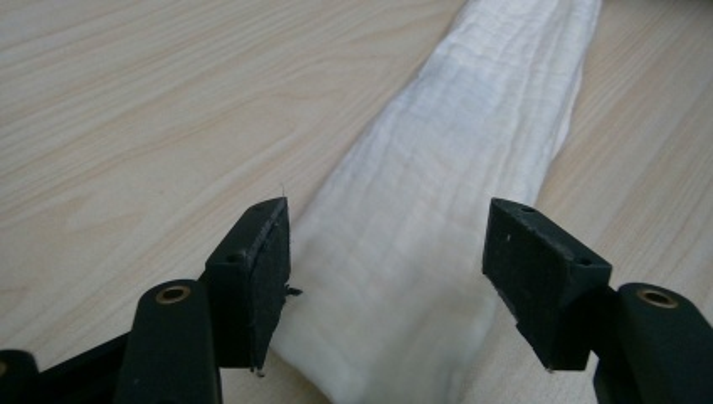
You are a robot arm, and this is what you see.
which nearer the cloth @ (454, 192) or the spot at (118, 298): The spot at (118, 298).
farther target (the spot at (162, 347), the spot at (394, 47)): The spot at (394, 47).
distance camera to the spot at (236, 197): 147 millimetres.
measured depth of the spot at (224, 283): 68 millimetres.
